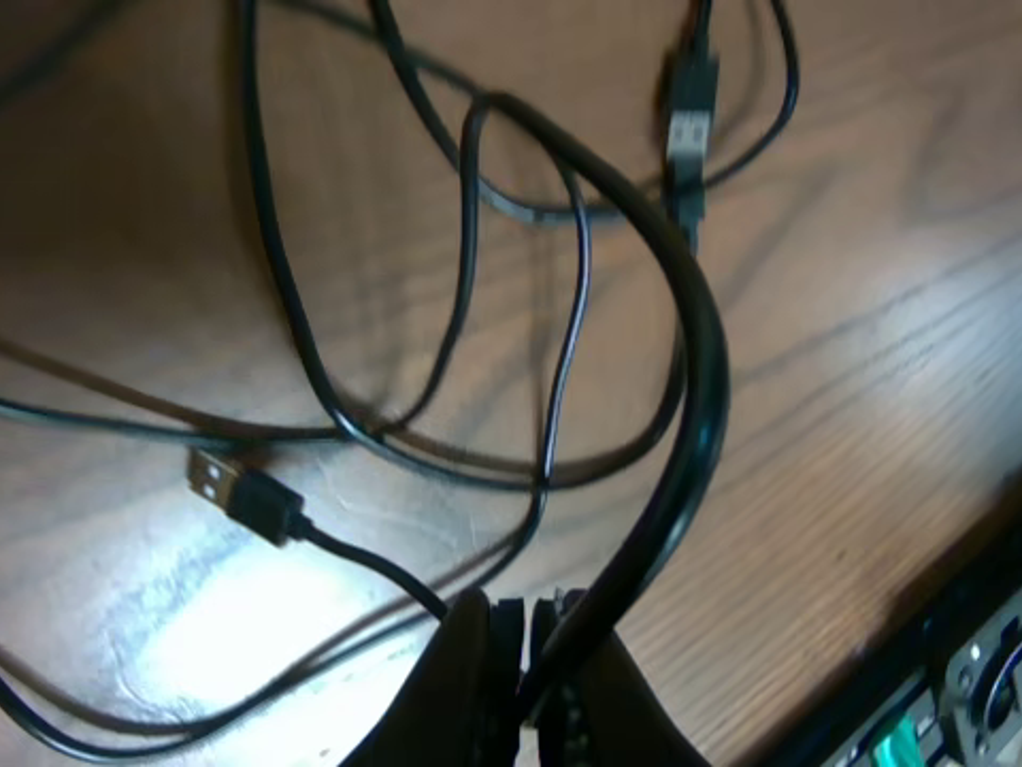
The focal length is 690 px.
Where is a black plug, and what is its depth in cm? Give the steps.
Pixel: (252, 497)
Endpoints: (189, 459), (308, 532)
Apparent size = sqrt((308 - 189)**2 + (532 - 459)**2) = 140 px
Physical size ~ 3.5 cm
Distance from the camera = focal length * physical size / apparent size = 690 * 3.5 / 140 = 17.2 cm
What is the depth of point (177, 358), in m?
0.168
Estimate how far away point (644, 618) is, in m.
0.245
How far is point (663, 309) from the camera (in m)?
0.234
